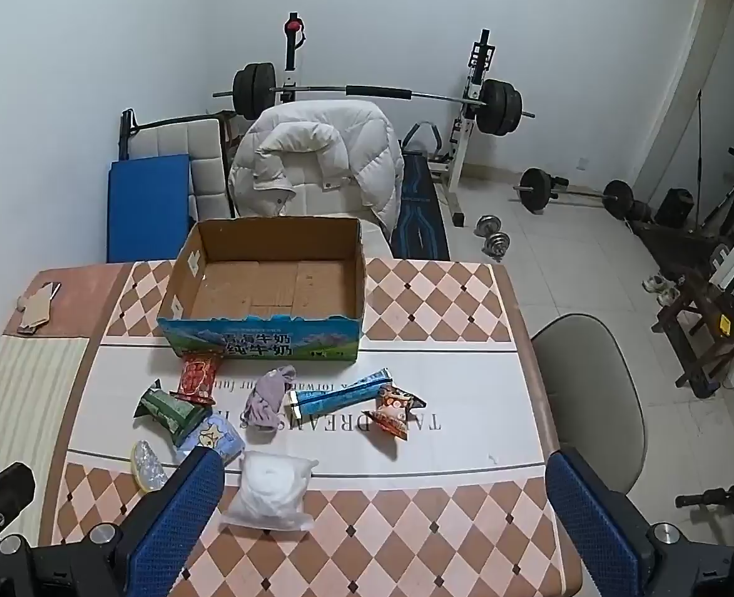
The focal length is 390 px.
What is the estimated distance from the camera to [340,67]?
1.893 m

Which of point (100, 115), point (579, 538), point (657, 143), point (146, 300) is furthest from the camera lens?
point (657, 143)

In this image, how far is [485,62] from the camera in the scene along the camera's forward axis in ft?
5.390

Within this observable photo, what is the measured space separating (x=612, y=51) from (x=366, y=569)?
2.775 meters

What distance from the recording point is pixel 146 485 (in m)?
0.434

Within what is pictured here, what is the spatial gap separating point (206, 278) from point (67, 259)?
574 mm

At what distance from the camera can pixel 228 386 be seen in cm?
58.9

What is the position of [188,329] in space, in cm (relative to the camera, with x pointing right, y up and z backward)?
(-27.8, -4.3, -55.1)

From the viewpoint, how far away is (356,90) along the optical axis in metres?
1.765

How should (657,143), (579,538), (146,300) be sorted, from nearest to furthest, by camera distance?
(579,538) < (146,300) < (657,143)

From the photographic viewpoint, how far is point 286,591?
15.20 inches

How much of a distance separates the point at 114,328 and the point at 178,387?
0.773 ft

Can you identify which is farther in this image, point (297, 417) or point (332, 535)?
point (297, 417)

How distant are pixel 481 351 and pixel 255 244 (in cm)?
48.6

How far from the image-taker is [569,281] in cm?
187.7

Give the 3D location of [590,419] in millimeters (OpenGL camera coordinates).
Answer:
(367, -191, -532)

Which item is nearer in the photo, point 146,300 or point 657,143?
point 146,300

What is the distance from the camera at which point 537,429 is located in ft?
1.875

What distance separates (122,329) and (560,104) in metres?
2.553

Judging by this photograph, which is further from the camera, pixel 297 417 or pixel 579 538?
pixel 297 417

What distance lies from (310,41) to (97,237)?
1.518 metres

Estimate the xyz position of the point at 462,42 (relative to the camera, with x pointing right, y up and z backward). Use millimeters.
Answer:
(508, 1468, -1783)

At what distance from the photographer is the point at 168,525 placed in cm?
7.6
